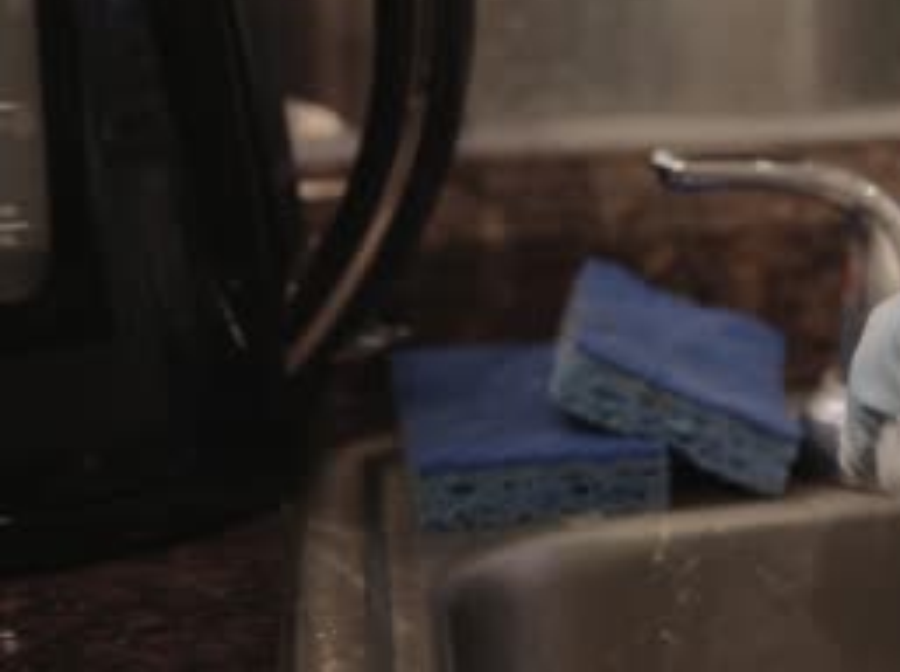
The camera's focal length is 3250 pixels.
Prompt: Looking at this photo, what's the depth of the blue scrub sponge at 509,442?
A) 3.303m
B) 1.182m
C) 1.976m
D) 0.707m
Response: B

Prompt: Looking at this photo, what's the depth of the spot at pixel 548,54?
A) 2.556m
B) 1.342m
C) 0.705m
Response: B

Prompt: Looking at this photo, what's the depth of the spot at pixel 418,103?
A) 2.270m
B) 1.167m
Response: B

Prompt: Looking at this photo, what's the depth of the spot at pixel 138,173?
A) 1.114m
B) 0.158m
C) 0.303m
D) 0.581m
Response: A

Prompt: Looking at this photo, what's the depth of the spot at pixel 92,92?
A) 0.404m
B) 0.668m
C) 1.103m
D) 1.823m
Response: C

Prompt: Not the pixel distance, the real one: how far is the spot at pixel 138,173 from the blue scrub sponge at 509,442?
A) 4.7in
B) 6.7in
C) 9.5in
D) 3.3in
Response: B

